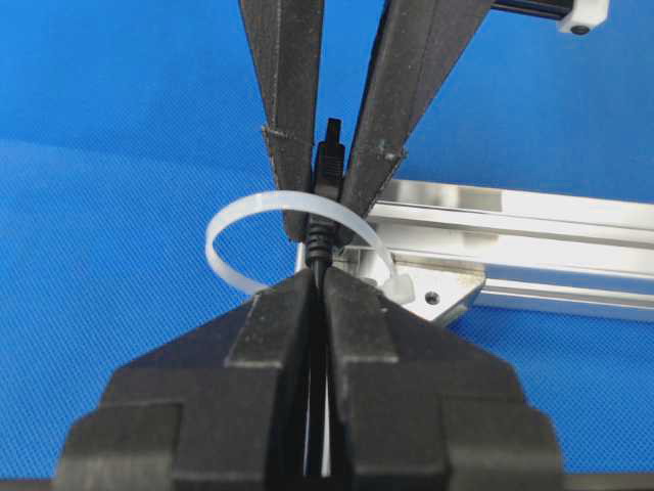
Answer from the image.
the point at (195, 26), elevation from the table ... 0 mm.
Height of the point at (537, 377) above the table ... 0 mm.
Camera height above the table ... 195 mm.
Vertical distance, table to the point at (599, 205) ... 31 mm.
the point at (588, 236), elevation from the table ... 29 mm.
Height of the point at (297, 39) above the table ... 114 mm.
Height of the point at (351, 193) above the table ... 79 mm.
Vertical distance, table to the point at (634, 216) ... 31 mm.
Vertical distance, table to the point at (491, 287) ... 15 mm.
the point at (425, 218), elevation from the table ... 28 mm.
